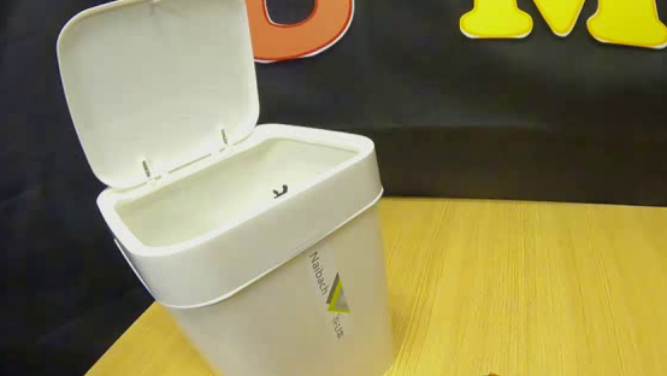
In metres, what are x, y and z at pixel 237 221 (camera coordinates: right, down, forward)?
(-0.057, 0.021, 0.222)

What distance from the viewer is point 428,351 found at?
38.6 centimetres

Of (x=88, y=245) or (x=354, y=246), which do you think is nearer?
(x=354, y=246)

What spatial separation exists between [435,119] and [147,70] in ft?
1.39

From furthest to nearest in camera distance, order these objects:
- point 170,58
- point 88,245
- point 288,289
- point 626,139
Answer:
point 88,245, point 626,139, point 170,58, point 288,289

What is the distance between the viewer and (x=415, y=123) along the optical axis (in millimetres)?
593

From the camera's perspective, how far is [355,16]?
0.57 m

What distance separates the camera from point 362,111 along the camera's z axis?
24.35 inches

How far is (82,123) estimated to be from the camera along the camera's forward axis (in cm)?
28.7

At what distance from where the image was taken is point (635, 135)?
0.47m

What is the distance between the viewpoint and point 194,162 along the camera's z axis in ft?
1.21

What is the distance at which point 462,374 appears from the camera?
1.130ft

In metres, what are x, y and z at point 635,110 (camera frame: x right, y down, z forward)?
(0.462, -0.156, 0.457)

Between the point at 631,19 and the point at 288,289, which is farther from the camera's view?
the point at 631,19

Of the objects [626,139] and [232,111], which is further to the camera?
[626,139]

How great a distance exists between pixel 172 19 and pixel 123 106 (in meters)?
0.11

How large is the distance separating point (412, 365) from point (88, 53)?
1.586ft

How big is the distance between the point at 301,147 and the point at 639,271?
19.77 inches

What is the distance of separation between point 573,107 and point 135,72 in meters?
0.58

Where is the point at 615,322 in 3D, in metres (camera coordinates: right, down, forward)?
(0.329, 0.175, 0.337)

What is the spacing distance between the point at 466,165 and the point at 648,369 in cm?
44.8

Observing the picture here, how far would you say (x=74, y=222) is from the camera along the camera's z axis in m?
0.74

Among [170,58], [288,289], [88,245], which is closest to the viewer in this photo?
[288,289]
